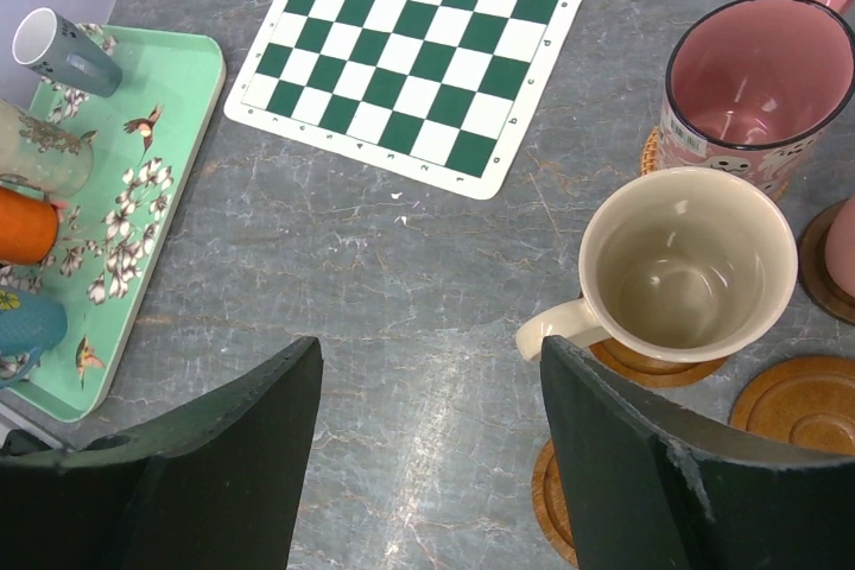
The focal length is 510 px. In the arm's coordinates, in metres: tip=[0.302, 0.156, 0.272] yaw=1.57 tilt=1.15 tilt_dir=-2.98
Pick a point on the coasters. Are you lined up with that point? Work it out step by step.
Coasters: at (834, 404)
Going straight down, the gripper lands at: (554, 384)
Error right in the picture ≈ 0.173 m
Error up in the picture ≈ -0.017 m
Picture right, in the arm's axes = (cos(yaw), sin(yaw)) = (cos(1.57), sin(1.57)) = (0.001, 1.000)
Picture up, in the arm's axes = (-sin(yaw), cos(yaw)) = (-1.000, 0.001)
Move = error right * picture right + error up * picture up = 0.173 * (0.001, 1.000) + (-0.017) * (-1.000, 0.001) = (0.017, 0.173) m
Target = tip + move = (0.302, 0.156) + (0.017, 0.173) = (0.319, 0.329) m
Length of the move = sqrt(0.017^2 + 0.173^2) = 0.174 m
Lined up (within 0.02 m)? 0.174 >= 0.02, so no
